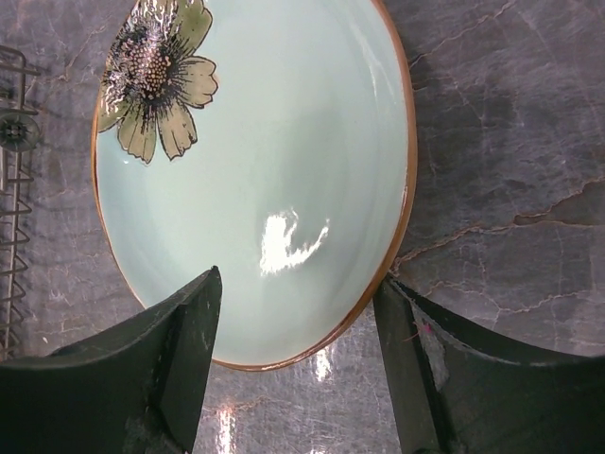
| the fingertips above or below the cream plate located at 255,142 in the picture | Below |
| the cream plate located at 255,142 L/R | Left |
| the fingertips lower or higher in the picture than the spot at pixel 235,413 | Higher |
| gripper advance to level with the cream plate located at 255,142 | 7.5 centimetres |
